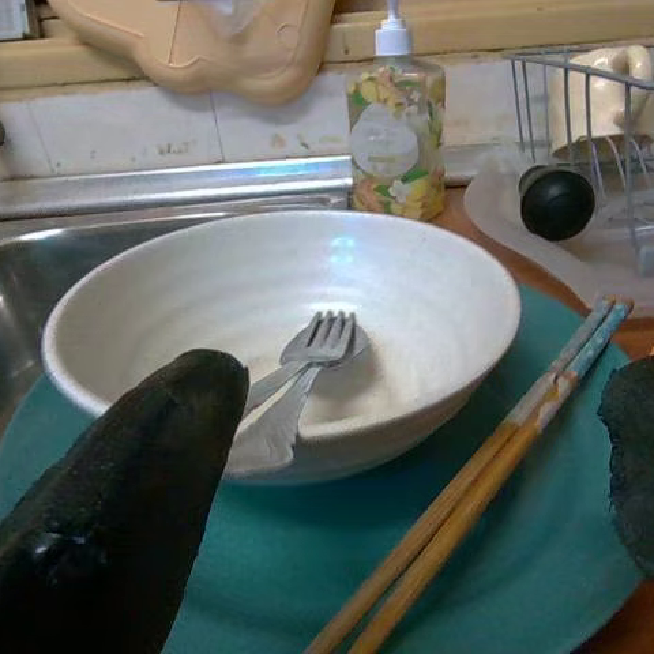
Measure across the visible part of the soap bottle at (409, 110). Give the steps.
Actual span ≈ 7.7 cm
Endpoints: (349, 110), (443, 110)
Span in pixels = 443 - 349 = 94 px
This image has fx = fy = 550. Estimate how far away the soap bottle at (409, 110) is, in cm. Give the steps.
Depth = focal length · actual span / span in pixels = 550 · 7.7 / 94 = 45.1 cm
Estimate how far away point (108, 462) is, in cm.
6.4
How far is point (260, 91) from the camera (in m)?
0.536
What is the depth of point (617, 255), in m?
0.347
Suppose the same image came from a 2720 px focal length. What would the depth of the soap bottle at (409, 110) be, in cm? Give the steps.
Depth = focal length · actual span / span in pixels = 2720 · 7.7 / 94 = 222.8 cm
